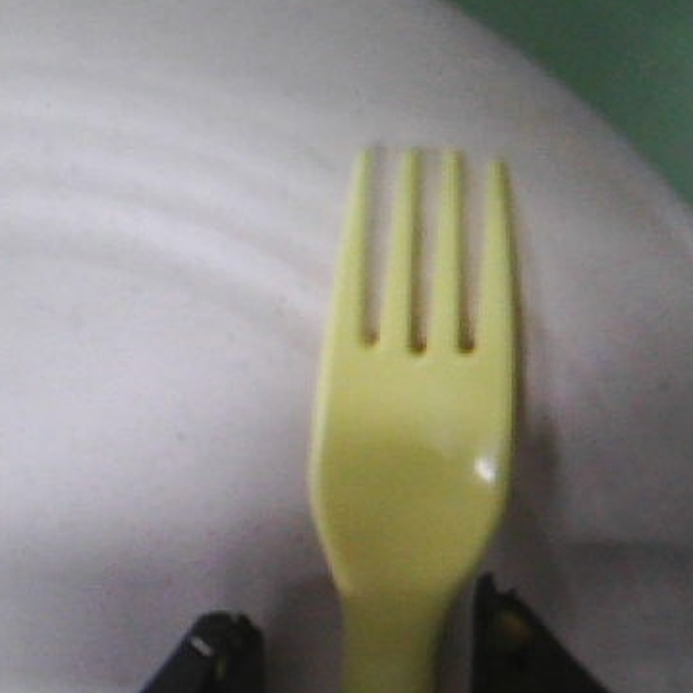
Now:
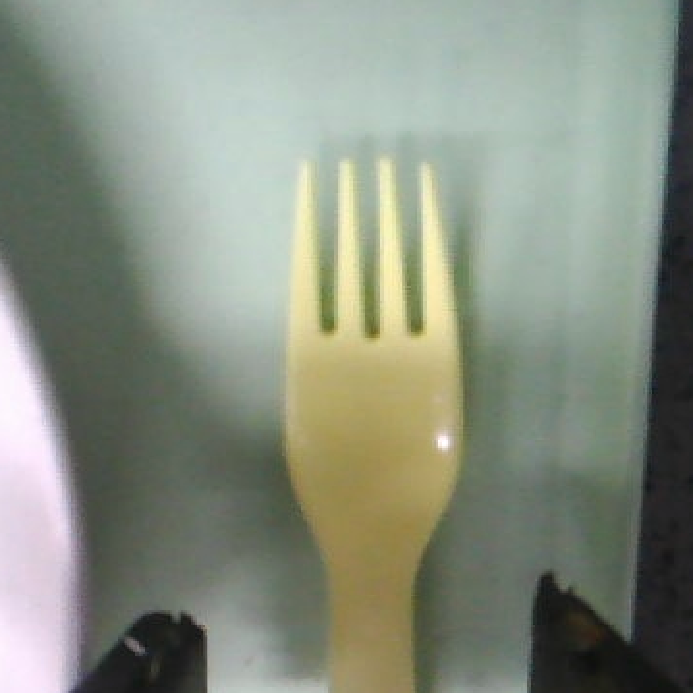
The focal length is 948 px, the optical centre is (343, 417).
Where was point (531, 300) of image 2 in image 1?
out of view
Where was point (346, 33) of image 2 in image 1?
out of view
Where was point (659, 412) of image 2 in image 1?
out of view
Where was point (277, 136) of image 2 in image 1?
out of view
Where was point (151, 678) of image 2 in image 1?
on the gripper
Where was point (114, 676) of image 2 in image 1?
on the gripper
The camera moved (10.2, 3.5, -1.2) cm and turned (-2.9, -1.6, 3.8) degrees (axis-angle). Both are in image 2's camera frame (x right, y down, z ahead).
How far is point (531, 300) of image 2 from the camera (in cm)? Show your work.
In image 1: out of view, so can't triangulate
Depth by eye ≈ 13.4 cm
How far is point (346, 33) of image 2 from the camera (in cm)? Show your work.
In image 1: out of view, so can't triangulate
Depth by eye ≈ 12.8 cm
